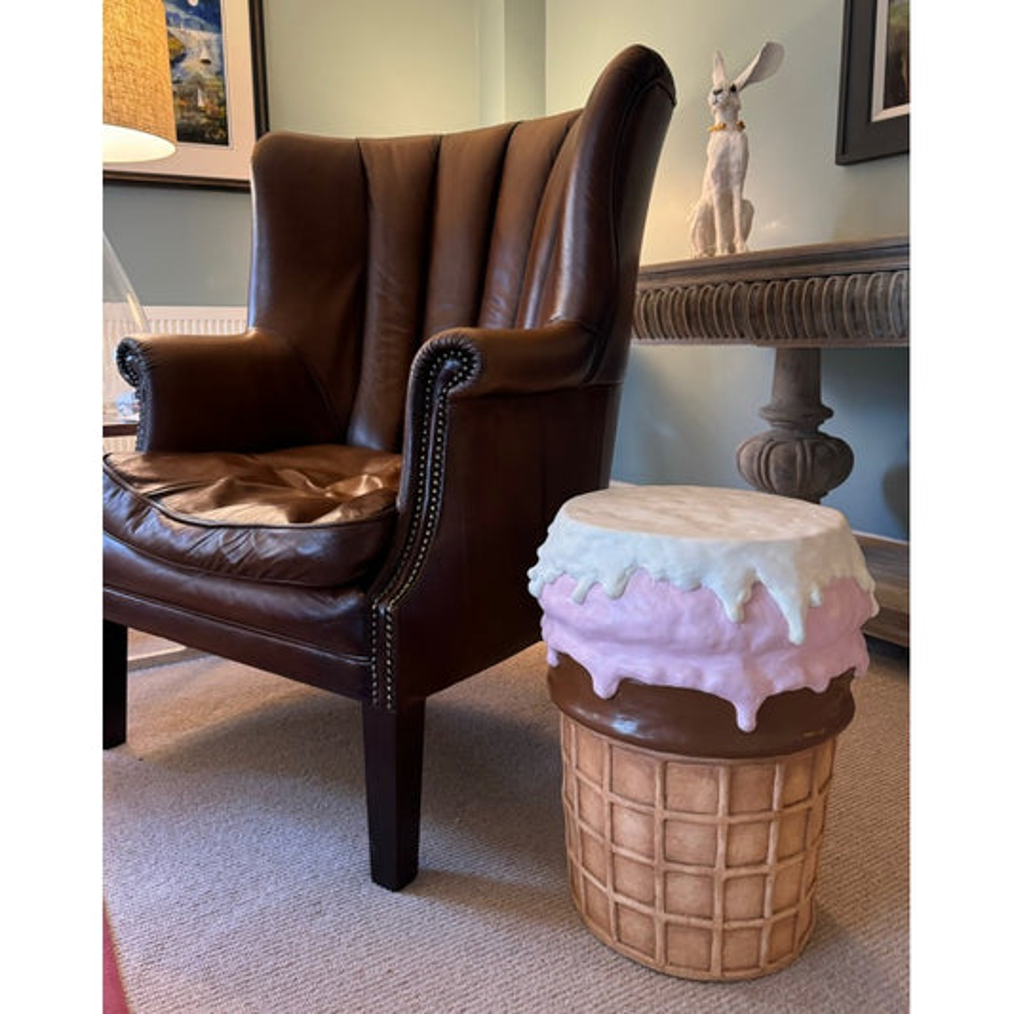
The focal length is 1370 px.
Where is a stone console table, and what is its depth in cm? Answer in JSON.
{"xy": [798, 337], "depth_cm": 230.6}
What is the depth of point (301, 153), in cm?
236.0
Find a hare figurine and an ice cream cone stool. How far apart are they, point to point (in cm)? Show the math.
Hare figurine: pixel (727, 160), depth ≈ 265.4 cm
Ice cream cone stool: pixel (701, 716), depth ≈ 152.9 cm
Difference in the image plane ≈ 92.8 cm
Depth difference = 265.4 − 152.9 = 112.5 cm
Total distance = √(difference in the image plane² + depth difference²) = √(92.8² + 112.5²) = 145.8 cm
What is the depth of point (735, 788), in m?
1.548
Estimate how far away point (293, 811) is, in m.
1.925
